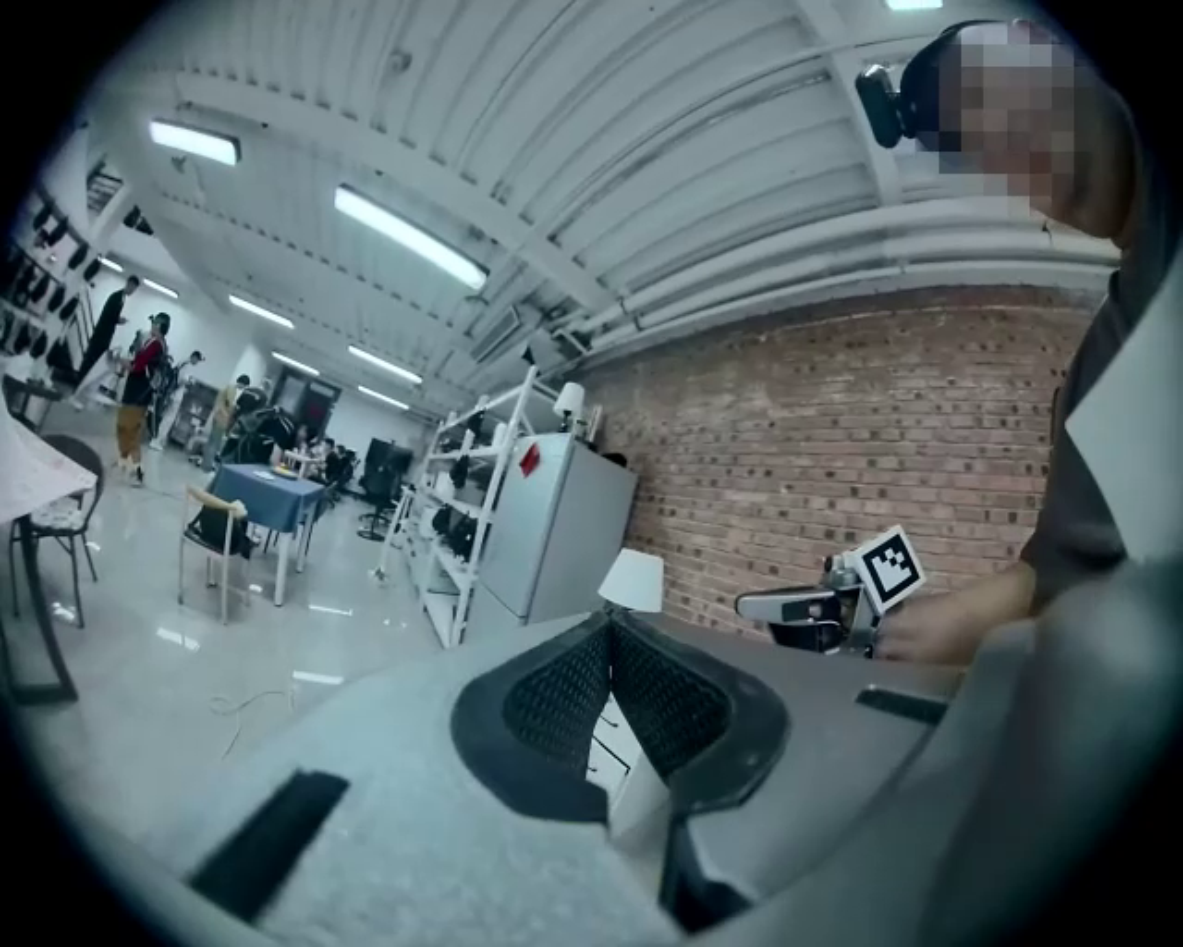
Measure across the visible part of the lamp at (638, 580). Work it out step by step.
Actual size ~ 19.4 cm
Endpoints: (607, 573), (663, 587)
Size in the image = sqrt((663 - 607)**2 + (587 - 573)**2) = 58 px
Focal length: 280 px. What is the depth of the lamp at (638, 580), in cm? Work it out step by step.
Depth = focal length * actual size / size in the image = 280 * 19.4 / 58 = 93.7 cm
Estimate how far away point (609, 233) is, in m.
1.476
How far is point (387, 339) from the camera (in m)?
3.390
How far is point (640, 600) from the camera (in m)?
0.830
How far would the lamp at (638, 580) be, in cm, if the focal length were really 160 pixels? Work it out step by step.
Depth = focal length * actual size / size in the image = 160 * 19.4 / 58 = 53.5 cm
